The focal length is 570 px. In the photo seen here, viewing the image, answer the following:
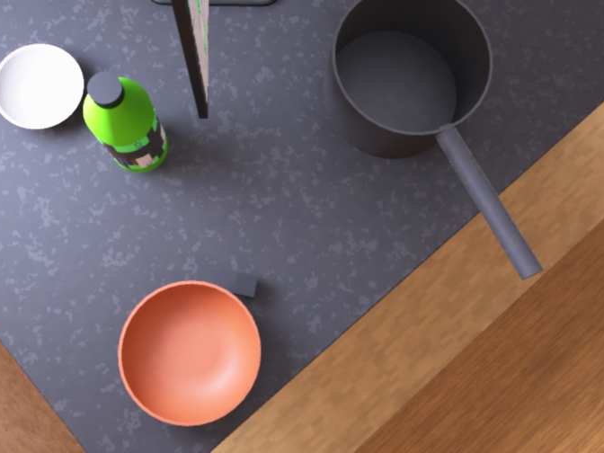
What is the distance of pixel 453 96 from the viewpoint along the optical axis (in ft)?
2.288

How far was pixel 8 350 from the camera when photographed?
1.984 feet

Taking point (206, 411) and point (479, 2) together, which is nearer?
point (206, 411)

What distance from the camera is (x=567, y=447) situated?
0.839 m

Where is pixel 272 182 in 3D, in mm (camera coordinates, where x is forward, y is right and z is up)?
(663, -34, 52)

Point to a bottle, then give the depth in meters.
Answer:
[125,121], 0.524 meters

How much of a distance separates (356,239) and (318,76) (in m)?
0.202

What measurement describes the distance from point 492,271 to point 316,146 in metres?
1.092

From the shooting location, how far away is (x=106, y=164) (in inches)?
25.54

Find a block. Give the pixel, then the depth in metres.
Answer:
(245, 285), 0.618 metres

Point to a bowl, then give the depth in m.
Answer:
(189,353), 0.618 m

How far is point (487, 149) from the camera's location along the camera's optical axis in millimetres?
694

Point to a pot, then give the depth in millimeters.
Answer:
(418, 92), 694 millimeters

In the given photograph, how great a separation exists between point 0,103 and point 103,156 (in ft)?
0.409

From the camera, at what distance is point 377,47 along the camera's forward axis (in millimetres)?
699

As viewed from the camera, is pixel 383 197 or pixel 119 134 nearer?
pixel 119 134

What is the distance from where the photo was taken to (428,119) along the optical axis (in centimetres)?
69.0

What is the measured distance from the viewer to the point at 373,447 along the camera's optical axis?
1423mm

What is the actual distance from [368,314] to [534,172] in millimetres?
639

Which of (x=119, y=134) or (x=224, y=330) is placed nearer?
(x=119, y=134)

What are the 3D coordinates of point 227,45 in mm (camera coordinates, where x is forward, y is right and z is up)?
(687, -90, 219)
